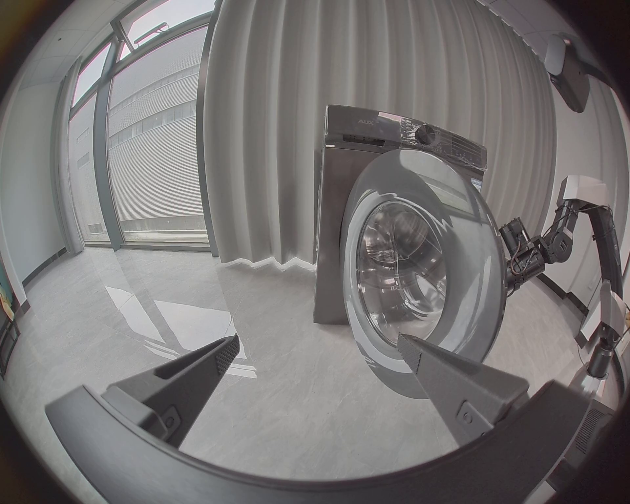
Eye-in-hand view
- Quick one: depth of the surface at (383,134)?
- 40.1 cm
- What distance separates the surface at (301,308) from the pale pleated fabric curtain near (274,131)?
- 98.2 cm
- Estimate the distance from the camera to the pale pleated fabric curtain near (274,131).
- 82.1 cm
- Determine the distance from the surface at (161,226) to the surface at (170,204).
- 29.8 cm
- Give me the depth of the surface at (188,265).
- 115.1 cm
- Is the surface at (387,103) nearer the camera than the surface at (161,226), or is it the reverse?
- the surface at (387,103)
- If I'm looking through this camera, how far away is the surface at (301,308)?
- 86.8 cm
